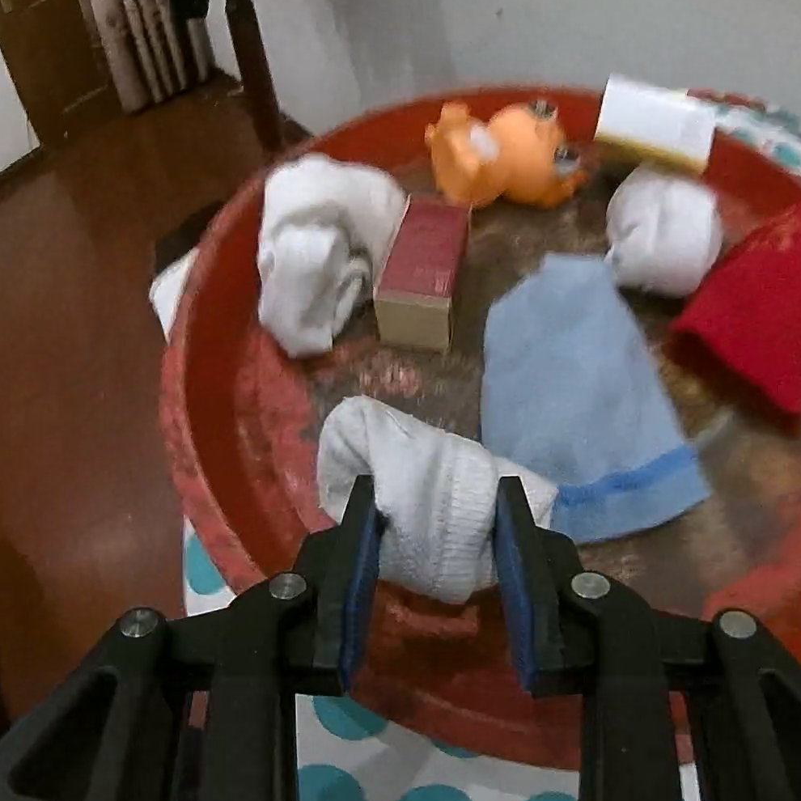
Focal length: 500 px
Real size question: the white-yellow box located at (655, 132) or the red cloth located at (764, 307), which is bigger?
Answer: the red cloth
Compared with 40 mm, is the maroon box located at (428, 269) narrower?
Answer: yes
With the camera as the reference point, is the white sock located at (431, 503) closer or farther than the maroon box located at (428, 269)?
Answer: closer
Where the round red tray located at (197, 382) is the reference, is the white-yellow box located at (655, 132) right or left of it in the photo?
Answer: right
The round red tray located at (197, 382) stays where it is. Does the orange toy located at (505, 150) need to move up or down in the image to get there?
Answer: down
